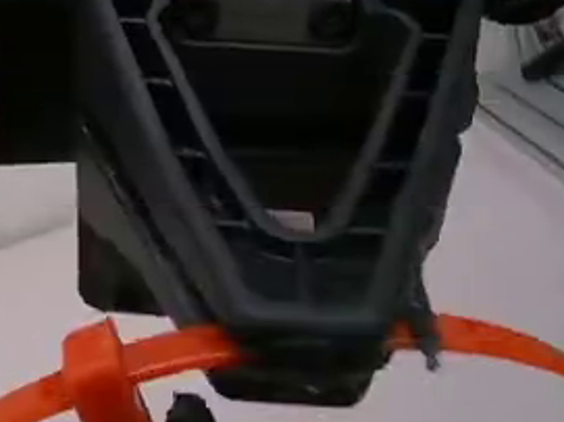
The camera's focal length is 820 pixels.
What is the depth value of pixel [319, 154]?
(1) 29 cm
(2) 14 cm
(3) 3 cm
(4) 6 cm
Answer: (2) 14 cm
What is the depth value of pixel [521, 221]?
(1) 128 cm
(2) 73 cm
(3) 225 cm
(4) 42 cm
Answer: (2) 73 cm
What is the depth value of pixel [294, 339]?
(1) 8 cm
(2) 5 cm
(3) 12 cm
Answer: (1) 8 cm
